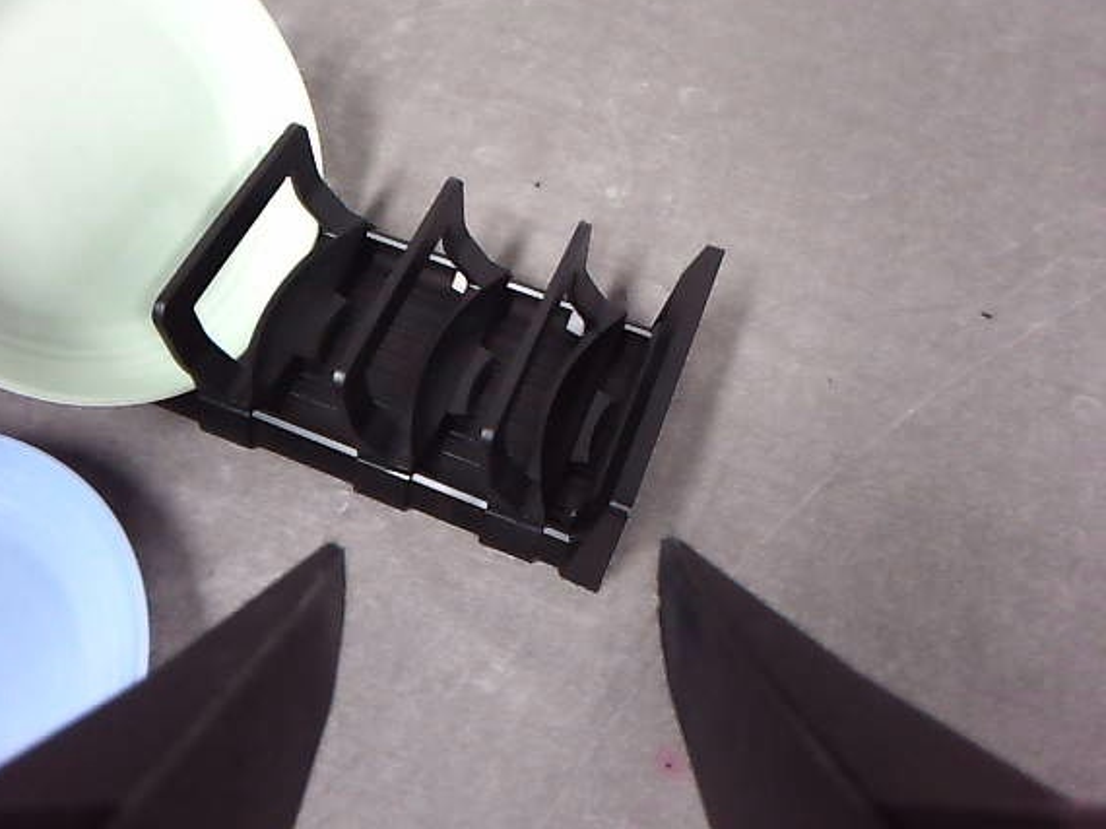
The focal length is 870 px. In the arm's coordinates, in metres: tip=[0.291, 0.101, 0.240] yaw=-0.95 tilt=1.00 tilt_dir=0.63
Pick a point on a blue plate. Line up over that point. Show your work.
Blue plate: pixel (8, 616)
Going straight down, the gripper lands at: (508, 825)
Gap right in the image ~ -0.179 m
Gap up in the image ~ 0.063 m
Image right, in the arm's axes = (cos(yaw), sin(yaw)) = (cos(-0.95), sin(-0.95)) = (0.582, -0.813)
Image up, in the arm's axes = (-sin(yaw), cos(yaw)) = (0.813, 0.582)
Move = gap right * image right + gap up * image up = -0.179 * (0.582, -0.813) + 0.063 * (0.813, 0.582) = (-0.053, 0.182) m
Target = tip + move = (0.291, 0.101) + (-0.053, 0.182) = (0.238, 0.283) m
Distance to move = sqrt((-0.053)**2 + 0.182**2) = 0.190 m
Lined up before the move (within 0.02 m)? 0.190 >= 0.02, so no
